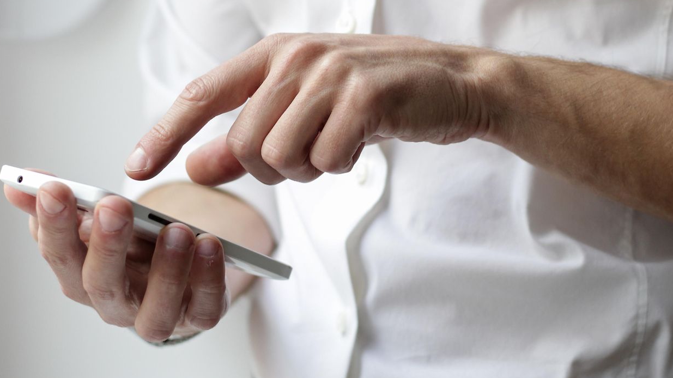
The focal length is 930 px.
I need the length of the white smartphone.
5.2 in.
